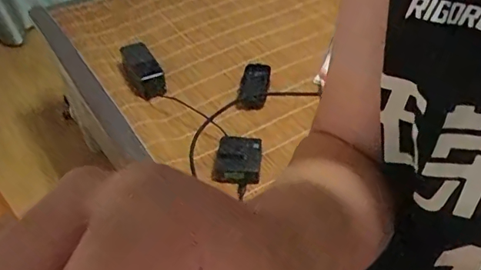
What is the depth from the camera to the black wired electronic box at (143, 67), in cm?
94.2
